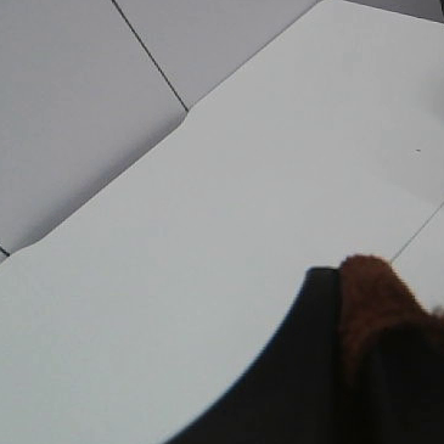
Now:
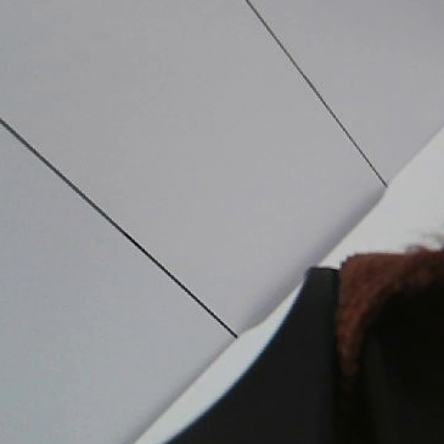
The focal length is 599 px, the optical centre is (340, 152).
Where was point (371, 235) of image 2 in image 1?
[165, 159]
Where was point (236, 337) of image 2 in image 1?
[7, 256]
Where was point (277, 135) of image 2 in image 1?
[67, 45]
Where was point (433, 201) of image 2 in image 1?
[232, 129]
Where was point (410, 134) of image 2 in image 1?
[216, 61]
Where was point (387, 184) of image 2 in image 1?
[188, 109]
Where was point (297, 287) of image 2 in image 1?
[82, 207]
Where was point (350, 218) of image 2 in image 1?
[146, 140]
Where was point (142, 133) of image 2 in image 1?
out of view
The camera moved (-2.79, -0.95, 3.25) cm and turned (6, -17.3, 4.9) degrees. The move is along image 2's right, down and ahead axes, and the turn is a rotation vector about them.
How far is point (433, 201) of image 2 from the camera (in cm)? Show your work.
In image 1: (232, 129)
Lens distortion: small
Without the rotation = (232, 129) rotated by (-6, 17.3, -4.9) degrees = (415, 194)
Parallax in x = 415 - 433 = -18 px
Pixels from centre = 415 - 340 = 75 px
Depth = (focal length × move right - pixels from centre × move ahead) / parallax = (599 × (-2.79) - 75 × 3.25) / (-18) = (-1671.21 - 243.75) / (-18) = -1914.96 / (-18) = 106.4 cm
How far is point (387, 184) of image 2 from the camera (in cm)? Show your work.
In image 1: (188, 109)
Lens distortion: small
Without the rotation = (188, 109) rotated by (-6, 17.3, -4.9) degrees = (372, 178)
Parallax in x = 372 - 387 = -15 px
Pixels from centre = 372 - 340 = 32 px
Depth = (focal length × move right - pixels from centre × move ahead) / parallax = (599 × (-2.79) - 32 × 3.25) / (-15) = (-1671.21 - 104) / (-15) = -1775.21 / (-15) = 118.3 cm
